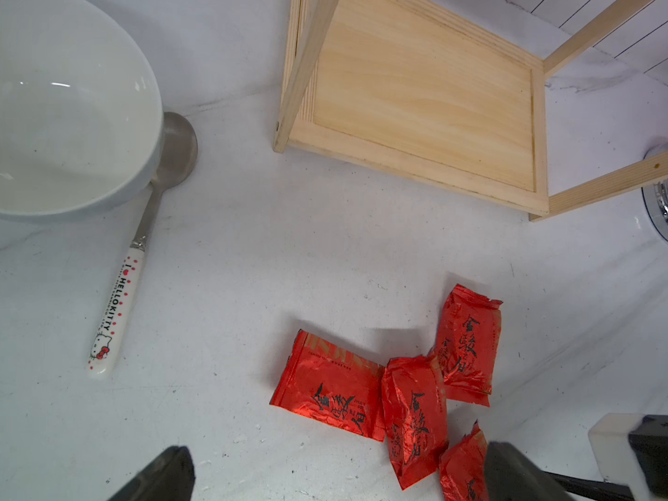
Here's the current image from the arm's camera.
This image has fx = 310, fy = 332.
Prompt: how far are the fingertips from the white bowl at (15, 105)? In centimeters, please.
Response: I'd put it at 26.6 centimeters.

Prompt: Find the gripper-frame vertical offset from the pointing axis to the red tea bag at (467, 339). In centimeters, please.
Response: In the gripper's frame, the vertical correction needed to align with the red tea bag at (467, 339) is 8.1 centimeters down.

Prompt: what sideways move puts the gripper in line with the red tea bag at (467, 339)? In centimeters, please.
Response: Roughly 12.4 centimeters right for the red tea bag at (467, 339).

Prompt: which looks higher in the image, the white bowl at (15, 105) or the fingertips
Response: The white bowl at (15, 105) is higher in the image.

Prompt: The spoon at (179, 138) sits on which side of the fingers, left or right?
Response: Left, no doubt.

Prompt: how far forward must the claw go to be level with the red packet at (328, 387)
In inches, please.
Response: Roughly 4.4 inches.

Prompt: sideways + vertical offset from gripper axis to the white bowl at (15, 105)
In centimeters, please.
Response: The alignment correction needed for the white bowl at (15, 105) in the end effector's frame is 19.4 centimeters left and 9.1 centimeters up.

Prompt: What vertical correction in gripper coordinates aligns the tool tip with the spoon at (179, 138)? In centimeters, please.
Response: For the arm to point straight at the spoon at (179, 138), its up/down shift in the gripper's own frame is 7.2 centimeters up.

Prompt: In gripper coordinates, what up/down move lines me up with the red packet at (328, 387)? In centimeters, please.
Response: The TCP, moving up or down in the gripper's frame to center on the red packet at (328, 387), needs to go 8.4 centimeters down.

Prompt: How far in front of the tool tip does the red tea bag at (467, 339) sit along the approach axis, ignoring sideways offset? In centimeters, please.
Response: 16.2 centimeters from the fingertips.

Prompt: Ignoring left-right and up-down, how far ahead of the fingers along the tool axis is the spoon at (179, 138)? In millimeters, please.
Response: About 179 millimeters.

